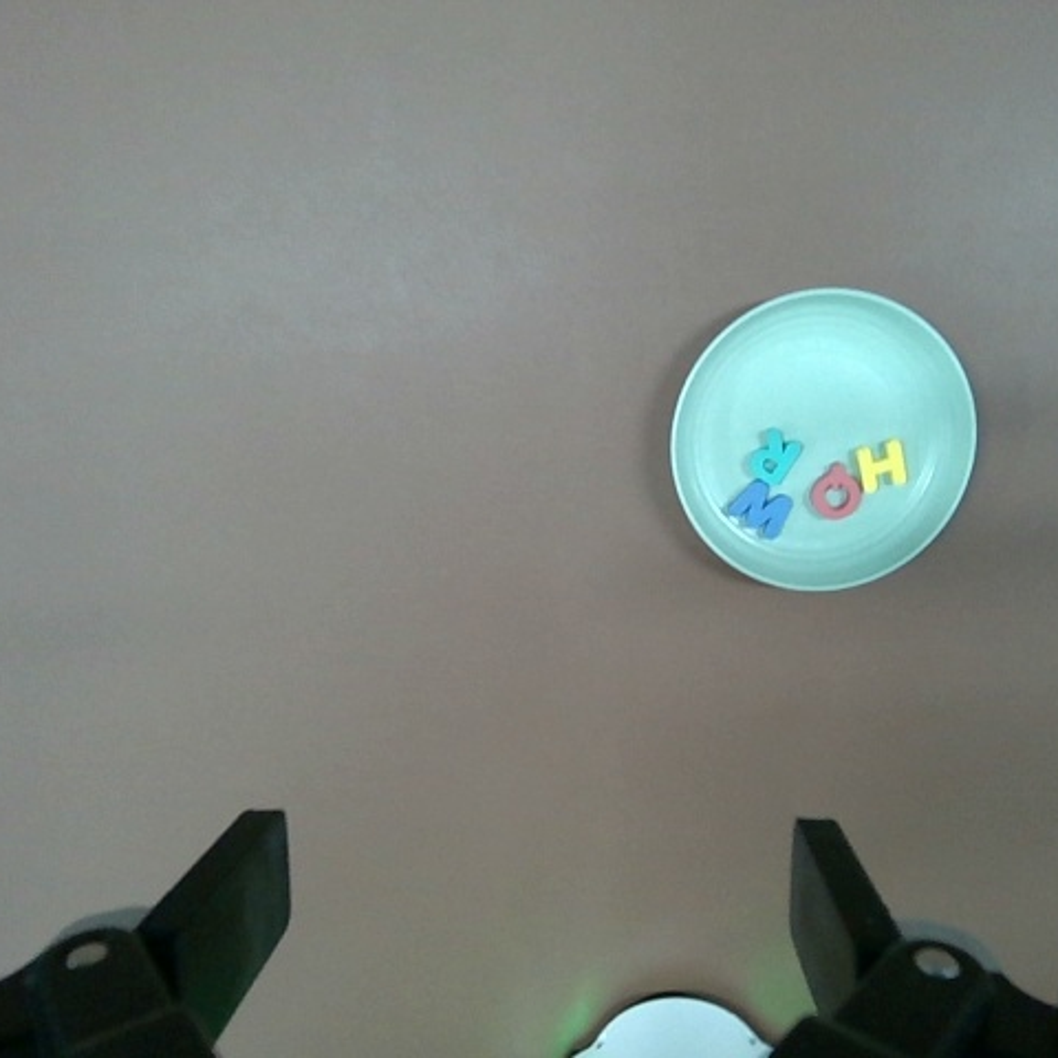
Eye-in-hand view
Grasp planning: width of the mint green plate (inches)? Answer: about 7.9 inches
